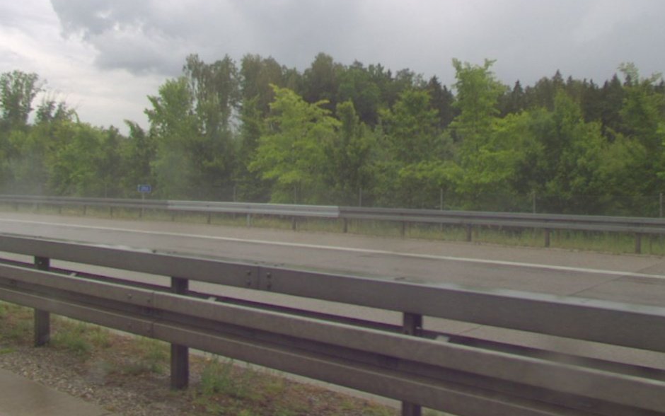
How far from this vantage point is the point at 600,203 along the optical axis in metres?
19.4

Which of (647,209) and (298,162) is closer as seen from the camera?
(647,209)

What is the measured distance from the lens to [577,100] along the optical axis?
19587 mm

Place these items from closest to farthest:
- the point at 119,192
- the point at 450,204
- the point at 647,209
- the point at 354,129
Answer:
the point at 647,209 < the point at 450,204 < the point at 354,129 < the point at 119,192

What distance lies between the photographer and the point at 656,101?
18.4 m

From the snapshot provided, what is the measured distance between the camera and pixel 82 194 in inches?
1363

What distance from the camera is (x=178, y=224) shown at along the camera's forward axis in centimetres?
2491

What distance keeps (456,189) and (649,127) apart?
5522mm

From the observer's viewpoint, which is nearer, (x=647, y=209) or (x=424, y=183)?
(x=647, y=209)

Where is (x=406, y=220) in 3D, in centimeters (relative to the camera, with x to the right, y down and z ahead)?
(193, 31, 1865)

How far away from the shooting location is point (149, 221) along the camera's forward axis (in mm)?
27833

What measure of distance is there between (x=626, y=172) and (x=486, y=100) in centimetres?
495

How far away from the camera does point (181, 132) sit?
101 ft

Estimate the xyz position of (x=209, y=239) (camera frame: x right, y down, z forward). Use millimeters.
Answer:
(-3290, 816, 18900)

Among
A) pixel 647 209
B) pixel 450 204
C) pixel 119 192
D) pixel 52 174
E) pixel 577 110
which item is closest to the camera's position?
pixel 647 209

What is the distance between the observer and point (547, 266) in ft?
42.9

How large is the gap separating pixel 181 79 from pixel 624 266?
74.4 ft

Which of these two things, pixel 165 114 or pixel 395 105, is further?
pixel 165 114

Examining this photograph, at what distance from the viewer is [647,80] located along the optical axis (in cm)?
1813

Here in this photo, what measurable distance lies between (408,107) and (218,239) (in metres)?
7.84

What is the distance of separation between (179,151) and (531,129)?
15492 mm

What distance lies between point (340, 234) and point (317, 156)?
5.84 m

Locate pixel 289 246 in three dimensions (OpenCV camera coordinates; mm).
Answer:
(-1053, 903, 17327)
